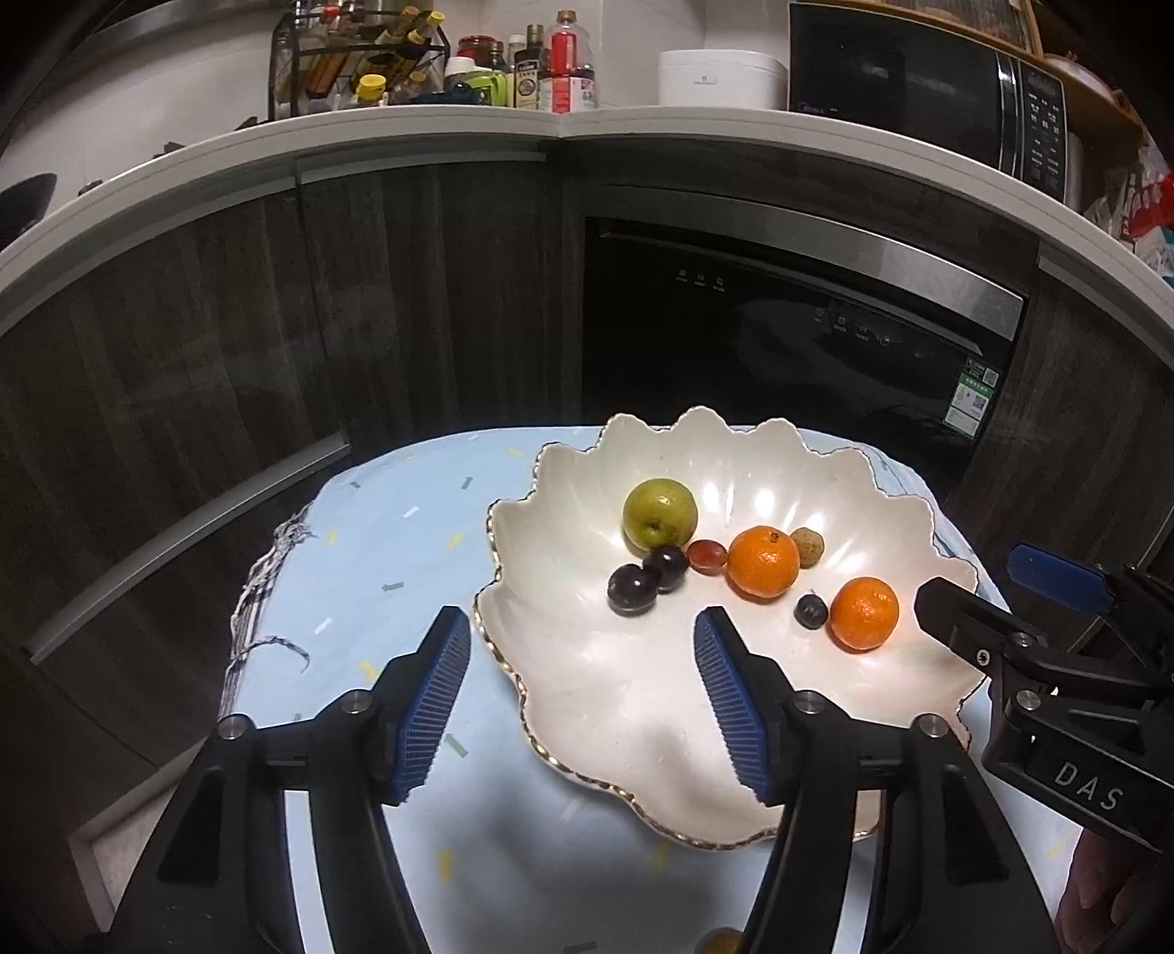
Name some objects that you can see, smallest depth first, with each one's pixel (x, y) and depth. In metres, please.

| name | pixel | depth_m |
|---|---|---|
| white scalloped bowl | [616, 704] | 0.208 |
| dark purple grape | [811, 612] | 0.238 |
| dark purple grape | [632, 589] | 0.244 |
| dark purple grape | [671, 563] | 0.256 |
| black built-in oven | [749, 312] | 0.492 |

